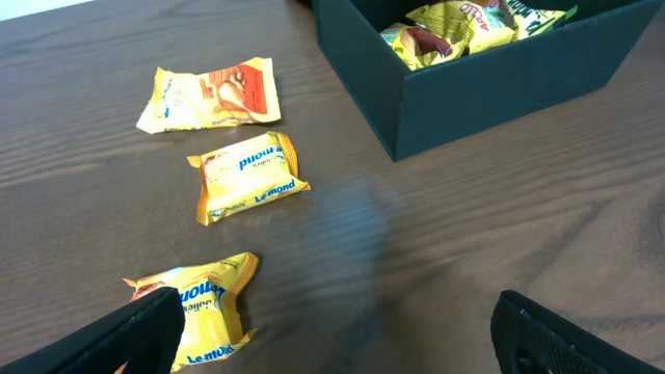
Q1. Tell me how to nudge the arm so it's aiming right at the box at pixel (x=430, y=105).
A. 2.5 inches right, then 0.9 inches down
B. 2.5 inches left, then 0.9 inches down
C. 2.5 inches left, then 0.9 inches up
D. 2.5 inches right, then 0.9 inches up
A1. D

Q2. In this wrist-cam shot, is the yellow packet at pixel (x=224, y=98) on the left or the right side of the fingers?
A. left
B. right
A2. A

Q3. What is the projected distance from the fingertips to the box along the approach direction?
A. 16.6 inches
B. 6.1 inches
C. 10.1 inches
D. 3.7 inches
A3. B

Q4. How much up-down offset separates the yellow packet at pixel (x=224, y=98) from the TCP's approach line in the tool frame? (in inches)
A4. 0.6 inches up

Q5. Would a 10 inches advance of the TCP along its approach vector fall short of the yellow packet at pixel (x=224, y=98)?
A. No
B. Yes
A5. A

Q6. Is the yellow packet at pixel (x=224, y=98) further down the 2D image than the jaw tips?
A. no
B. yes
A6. A

